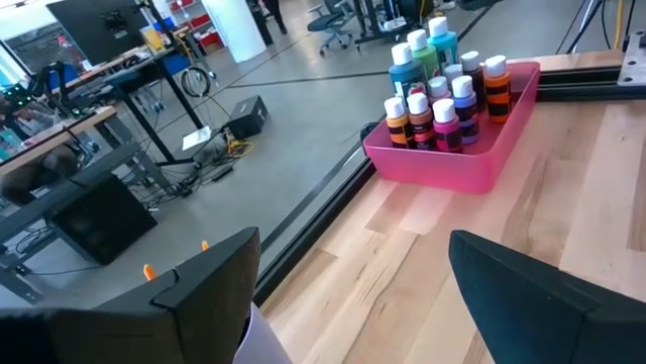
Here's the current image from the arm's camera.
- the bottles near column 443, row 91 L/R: Right.
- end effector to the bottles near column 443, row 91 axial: 41.3 centimeters.
